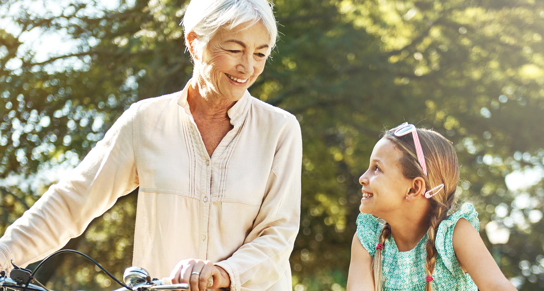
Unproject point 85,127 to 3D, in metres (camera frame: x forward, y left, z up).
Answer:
(9.54, 2.35, 0.23)

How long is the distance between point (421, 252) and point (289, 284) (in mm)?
601

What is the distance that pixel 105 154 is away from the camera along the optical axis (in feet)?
8.53

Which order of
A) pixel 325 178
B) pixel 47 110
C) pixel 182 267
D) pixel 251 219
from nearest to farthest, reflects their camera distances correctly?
1. pixel 182 267
2. pixel 251 219
3. pixel 47 110
4. pixel 325 178

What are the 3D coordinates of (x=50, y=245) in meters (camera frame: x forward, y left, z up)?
(2.52, 0.74, -0.33)

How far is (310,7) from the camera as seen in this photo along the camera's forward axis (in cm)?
1205

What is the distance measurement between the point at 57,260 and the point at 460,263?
7.26m

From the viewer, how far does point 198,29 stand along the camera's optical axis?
8.30ft

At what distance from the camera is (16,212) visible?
13010 millimetres

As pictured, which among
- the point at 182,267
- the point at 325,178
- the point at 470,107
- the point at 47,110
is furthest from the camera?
the point at 325,178

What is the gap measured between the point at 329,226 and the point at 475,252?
14830mm

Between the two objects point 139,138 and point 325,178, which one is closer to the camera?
point 139,138

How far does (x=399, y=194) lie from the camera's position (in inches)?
114

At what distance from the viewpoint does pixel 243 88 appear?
2.55 metres

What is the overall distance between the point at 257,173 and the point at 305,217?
14.5 meters

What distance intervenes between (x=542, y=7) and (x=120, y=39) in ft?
21.5

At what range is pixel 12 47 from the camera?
8.39 m

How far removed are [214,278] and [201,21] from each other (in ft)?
2.84

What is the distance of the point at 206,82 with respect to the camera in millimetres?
2598

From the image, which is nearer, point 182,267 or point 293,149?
point 182,267

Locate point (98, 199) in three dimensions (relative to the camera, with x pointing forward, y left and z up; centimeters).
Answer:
(259, 59, -19)

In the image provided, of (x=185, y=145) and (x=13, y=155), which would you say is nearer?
(x=185, y=145)

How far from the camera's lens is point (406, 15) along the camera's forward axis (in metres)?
13.2
